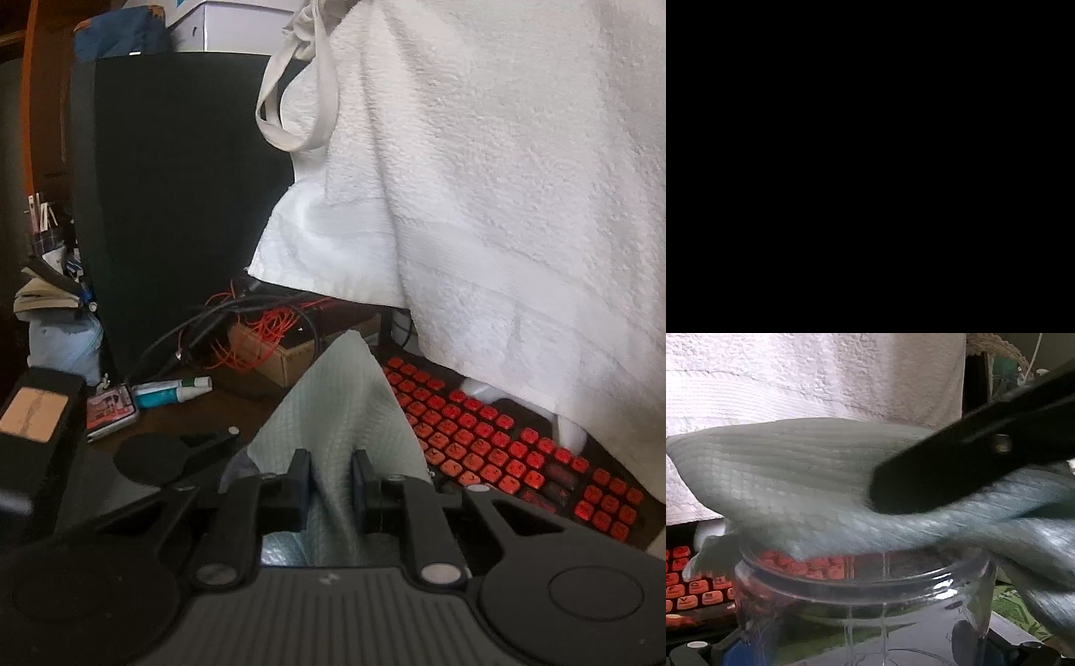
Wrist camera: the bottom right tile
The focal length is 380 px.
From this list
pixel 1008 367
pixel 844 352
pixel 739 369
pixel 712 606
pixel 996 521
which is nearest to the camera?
pixel 996 521

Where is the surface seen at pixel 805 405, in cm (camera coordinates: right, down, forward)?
(-6.5, -9.5, 36.6)

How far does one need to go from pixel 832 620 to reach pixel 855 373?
332mm

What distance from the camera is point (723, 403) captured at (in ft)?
0.983

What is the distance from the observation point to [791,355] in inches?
13.55

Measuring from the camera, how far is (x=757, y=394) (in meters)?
0.325

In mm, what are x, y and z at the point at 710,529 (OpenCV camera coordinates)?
(-147, 25, 322)

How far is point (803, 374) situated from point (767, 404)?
1.95 inches

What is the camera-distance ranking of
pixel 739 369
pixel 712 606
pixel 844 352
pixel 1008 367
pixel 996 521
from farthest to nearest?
pixel 1008 367 > pixel 844 352 > pixel 739 369 > pixel 712 606 > pixel 996 521

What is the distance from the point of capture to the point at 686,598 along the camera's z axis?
0.762 ft

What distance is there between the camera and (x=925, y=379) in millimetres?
421

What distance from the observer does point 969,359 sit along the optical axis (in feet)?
1.757

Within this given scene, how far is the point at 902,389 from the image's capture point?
16.08 inches

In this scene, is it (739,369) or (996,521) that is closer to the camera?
(996,521)

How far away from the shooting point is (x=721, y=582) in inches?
10.03

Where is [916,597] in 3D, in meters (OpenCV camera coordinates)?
(0.012, 0.025, 0.093)

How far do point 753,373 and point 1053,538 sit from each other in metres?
0.304

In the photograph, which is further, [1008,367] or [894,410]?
[1008,367]

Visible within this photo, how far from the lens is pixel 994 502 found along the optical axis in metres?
0.088

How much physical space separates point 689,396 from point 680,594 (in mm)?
159

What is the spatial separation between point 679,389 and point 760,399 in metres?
0.080

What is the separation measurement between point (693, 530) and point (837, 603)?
0.949ft
